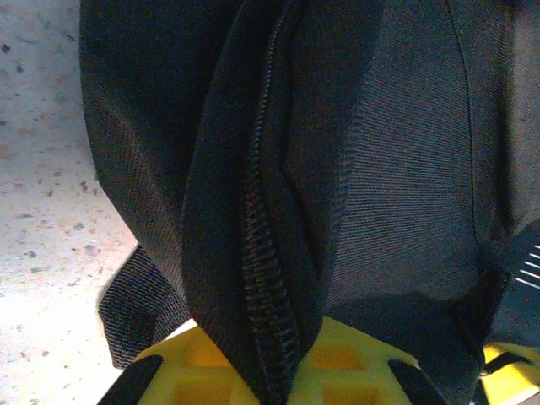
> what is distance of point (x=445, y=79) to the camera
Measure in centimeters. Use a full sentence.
The depth of point (x=445, y=79) is 18.4 centimetres.
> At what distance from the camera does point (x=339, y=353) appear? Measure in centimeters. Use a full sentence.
The camera sees point (x=339, y=353) at a depth of 7.0 centimetres.
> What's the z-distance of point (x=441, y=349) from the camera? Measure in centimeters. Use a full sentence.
The scene depth at point (x=441, y=349) is 20.7 centimetres.
